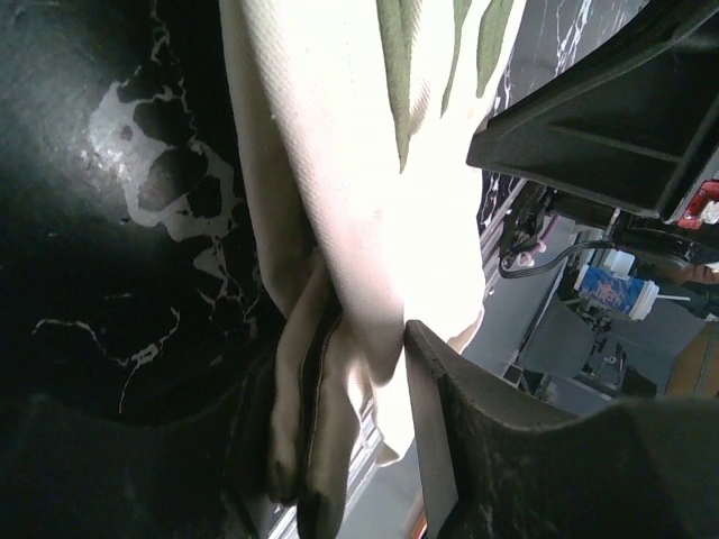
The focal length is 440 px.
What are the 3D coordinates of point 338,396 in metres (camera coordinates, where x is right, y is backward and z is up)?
(-0.003, -0.117, -0.033)

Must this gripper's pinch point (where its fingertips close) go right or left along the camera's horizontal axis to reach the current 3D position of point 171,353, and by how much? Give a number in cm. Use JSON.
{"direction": "left", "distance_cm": 4.5}

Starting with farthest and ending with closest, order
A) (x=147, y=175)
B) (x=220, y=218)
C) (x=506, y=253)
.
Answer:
(x=506, y=253) > (x=220, y=218) > (x=147, y=175)

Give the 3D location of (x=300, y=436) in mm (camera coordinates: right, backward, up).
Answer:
(-13, -110, -41)

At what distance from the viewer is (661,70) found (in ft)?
0.52

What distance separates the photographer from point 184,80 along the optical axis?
8.6 centimetres

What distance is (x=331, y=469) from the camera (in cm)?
10.5

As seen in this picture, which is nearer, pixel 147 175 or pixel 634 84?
pixel 147 175

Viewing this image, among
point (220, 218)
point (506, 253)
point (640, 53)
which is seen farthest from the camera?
point (506, 253)

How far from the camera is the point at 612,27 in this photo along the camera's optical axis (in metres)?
0.40

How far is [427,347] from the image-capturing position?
0.11 m

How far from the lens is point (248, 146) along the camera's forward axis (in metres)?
0.10

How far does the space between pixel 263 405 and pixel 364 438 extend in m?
0.19

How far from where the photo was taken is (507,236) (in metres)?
0.36

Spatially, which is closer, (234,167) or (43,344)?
(43,344)

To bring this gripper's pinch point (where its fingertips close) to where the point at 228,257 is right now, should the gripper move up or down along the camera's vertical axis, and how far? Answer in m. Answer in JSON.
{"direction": "up", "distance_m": 0.023}

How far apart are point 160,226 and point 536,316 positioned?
839 millimetres

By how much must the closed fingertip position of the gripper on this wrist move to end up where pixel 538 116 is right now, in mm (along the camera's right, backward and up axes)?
(78, -30, 83)

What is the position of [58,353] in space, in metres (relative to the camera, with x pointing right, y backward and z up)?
(-0.058, -0.087, -0.016)

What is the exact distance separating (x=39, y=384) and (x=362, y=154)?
8.3 cm

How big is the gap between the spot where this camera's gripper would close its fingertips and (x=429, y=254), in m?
0.06

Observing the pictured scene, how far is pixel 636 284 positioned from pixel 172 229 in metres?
1.03

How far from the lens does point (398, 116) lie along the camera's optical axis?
0.13 m

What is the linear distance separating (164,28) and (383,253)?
7.3 cm

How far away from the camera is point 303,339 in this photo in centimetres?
12.1

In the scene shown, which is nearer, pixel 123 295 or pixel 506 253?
pixel 123 295

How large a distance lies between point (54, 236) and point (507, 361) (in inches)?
28.92
